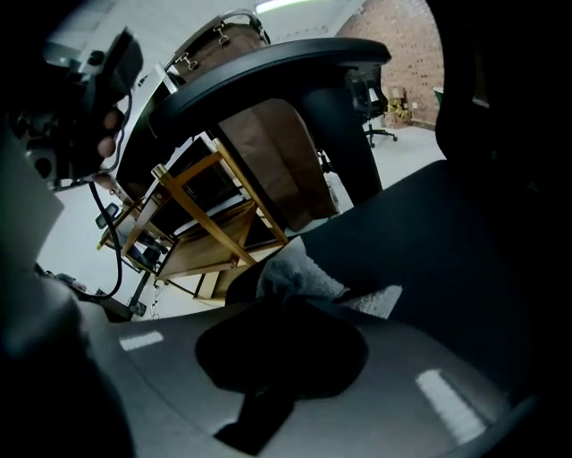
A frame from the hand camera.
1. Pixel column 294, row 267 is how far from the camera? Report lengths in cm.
11.7 centimetres.
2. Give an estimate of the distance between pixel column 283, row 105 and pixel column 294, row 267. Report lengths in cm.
47.3 centimetres.
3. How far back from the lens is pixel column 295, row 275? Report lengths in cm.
11.4 centimetres.
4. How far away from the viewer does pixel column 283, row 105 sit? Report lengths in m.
0.334 metres.
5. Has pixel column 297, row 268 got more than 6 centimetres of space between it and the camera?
Yes.
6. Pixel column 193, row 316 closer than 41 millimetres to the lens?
No.
